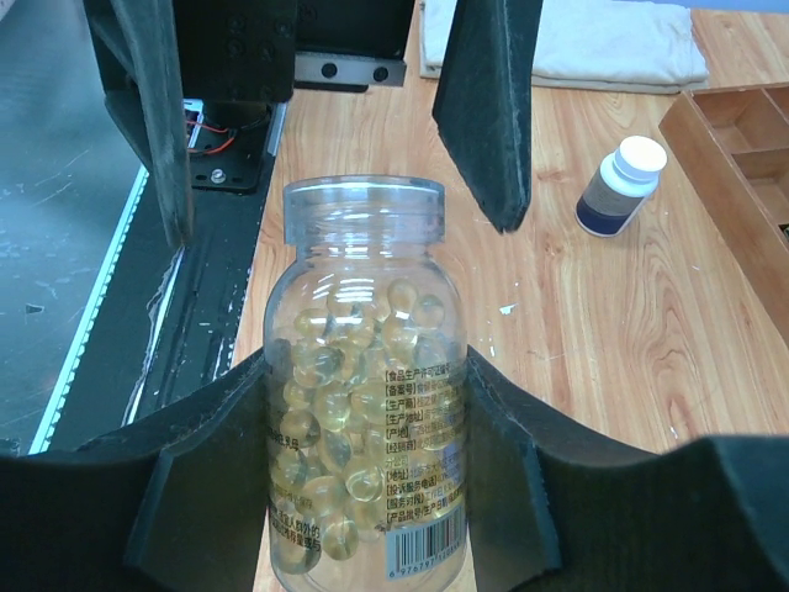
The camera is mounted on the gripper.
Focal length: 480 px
- proximity winner the beige cloth at (596, 43) vs the vial at (625, 179): the vial
- the vial at (625, 179) estimated length: 9.6 centimeters
- the vial at (625, 179) ↔ the white cap at (639, 157) distance: 2.0 centimeters
